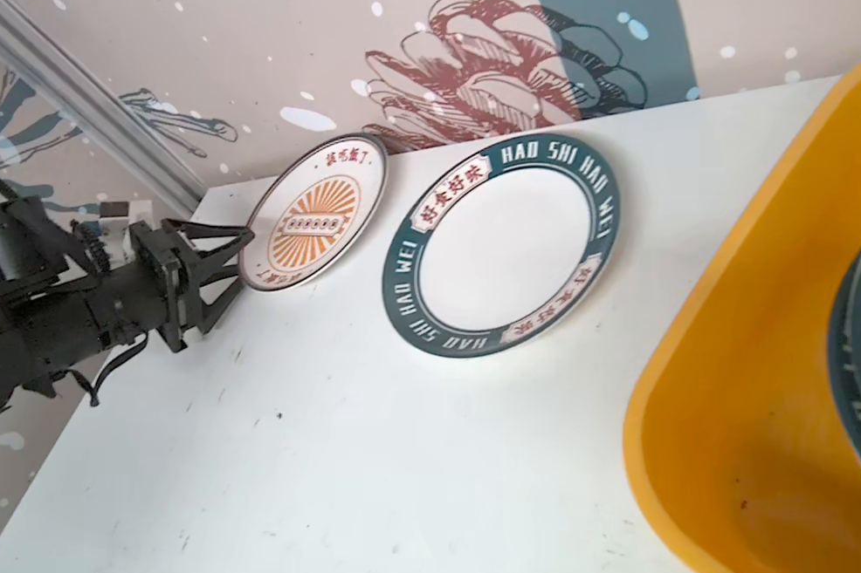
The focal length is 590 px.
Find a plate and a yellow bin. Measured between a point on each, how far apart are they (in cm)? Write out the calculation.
Plate: pixel (503, 240), depth ≈ 41.9 cm
Yellow bin: pixel (754, 494), depth ≈ 25.8 cm
Offset across the image ≈ 14.6 cm
Depth offset = 41.9 − 25.8 = 16.1 cm
Total distance = √(offset across the image² + depth offset²) = √(14.6² + 16.1²) = 21.7 cm
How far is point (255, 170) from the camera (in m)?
0.72
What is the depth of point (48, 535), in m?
0.54
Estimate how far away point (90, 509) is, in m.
0.52
